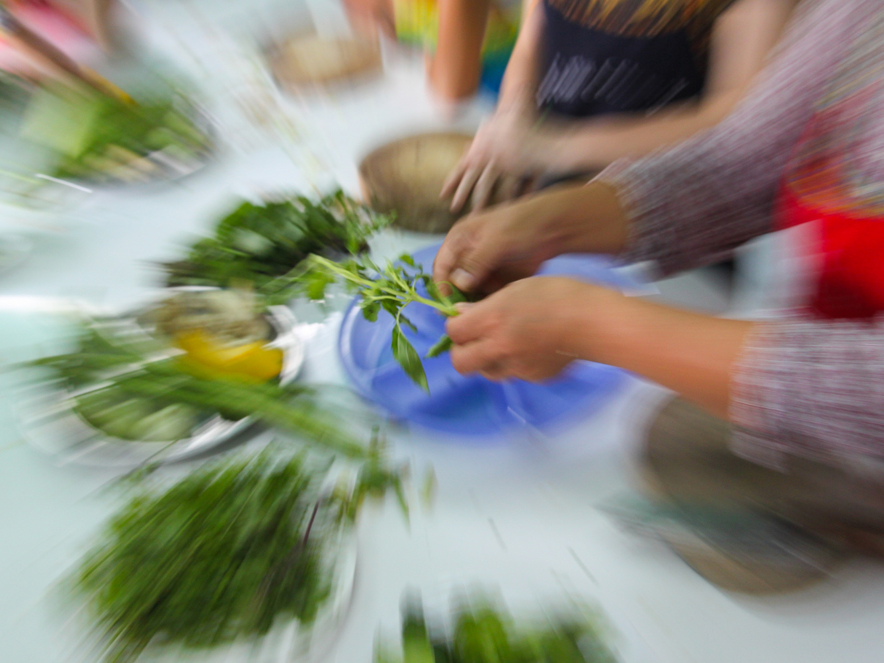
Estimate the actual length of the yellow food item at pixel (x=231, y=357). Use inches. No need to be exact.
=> Roughly 4 inches.
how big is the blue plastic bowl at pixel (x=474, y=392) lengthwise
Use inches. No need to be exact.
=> Roughly 10 inches at its longest.
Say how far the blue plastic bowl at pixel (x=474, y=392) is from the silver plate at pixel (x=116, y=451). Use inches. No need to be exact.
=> 12 inches or so.
